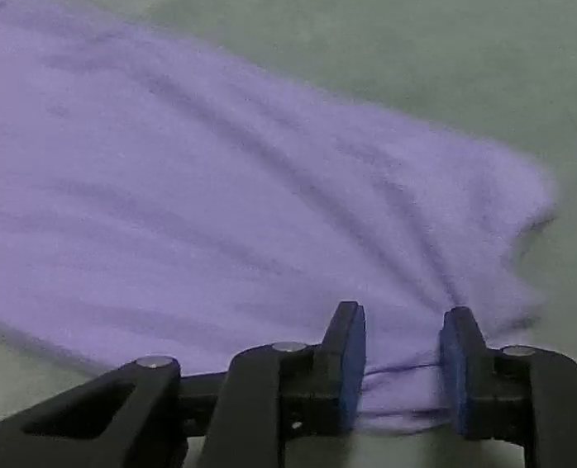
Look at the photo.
From the camera, how far is the trouser leg seen at (114, 149)?
7.8 in

Point (529, 252) — depth?
7.0 in

How far into the scene is point (35, 311), counting from the camera?
7.1 in

